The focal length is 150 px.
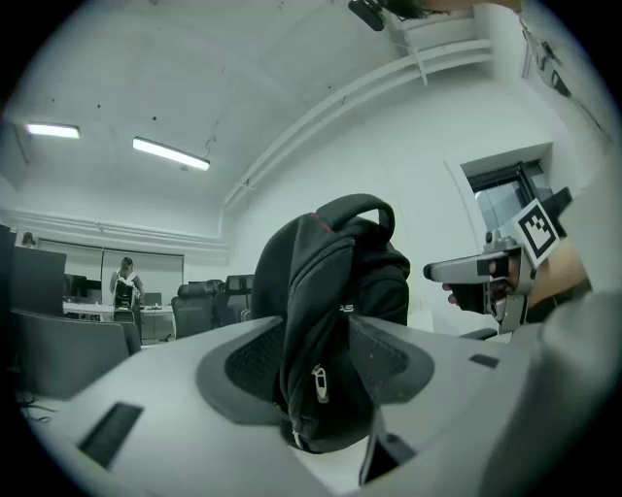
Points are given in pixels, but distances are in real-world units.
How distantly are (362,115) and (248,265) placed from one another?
9.226 feet

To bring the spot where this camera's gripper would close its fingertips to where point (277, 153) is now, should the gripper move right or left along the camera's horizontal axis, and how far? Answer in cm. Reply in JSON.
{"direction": "left", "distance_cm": 49.6}

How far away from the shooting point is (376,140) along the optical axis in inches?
49.83

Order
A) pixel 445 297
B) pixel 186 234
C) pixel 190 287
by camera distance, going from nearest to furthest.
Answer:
pixel 445 297 < pixel 190 287 < pixel 186 234

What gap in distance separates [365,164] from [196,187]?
315.0cm

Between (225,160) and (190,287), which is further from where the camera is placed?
(225,160)

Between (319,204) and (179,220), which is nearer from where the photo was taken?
(319,204)

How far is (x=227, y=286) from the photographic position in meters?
1.14

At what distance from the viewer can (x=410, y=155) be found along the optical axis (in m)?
1.06

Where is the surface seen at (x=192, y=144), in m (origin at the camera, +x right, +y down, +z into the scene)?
(-1.935, -1.665, 1.668)

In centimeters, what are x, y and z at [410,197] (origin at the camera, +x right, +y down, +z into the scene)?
(82.2, -42.0, 106.9)

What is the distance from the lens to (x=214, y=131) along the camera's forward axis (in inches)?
63.81

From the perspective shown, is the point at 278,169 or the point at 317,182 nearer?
the point at 317,182

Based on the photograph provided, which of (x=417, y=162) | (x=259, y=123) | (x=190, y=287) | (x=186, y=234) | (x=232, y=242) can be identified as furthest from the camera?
(x=232, y=242)

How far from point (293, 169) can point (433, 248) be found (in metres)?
1.97

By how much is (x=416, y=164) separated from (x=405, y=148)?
0.21m

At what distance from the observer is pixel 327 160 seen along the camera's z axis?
1.64 meters

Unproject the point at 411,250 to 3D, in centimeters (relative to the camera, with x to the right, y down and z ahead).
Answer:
(78.2, 3.0, 103.6)

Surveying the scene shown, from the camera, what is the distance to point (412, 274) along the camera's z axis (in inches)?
39.74

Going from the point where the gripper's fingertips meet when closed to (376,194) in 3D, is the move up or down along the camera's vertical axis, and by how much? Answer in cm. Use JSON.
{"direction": "up", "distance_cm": 54.0}

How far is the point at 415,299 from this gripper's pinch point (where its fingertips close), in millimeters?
1214

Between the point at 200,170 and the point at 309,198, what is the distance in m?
2.26

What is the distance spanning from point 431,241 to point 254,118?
2607mm

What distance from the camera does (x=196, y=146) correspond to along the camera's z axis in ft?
5.67

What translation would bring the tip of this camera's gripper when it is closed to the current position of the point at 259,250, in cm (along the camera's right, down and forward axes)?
(-86.5, 0.9, 217.5)

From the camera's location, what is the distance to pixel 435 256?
919mm

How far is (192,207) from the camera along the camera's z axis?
2.38 meters
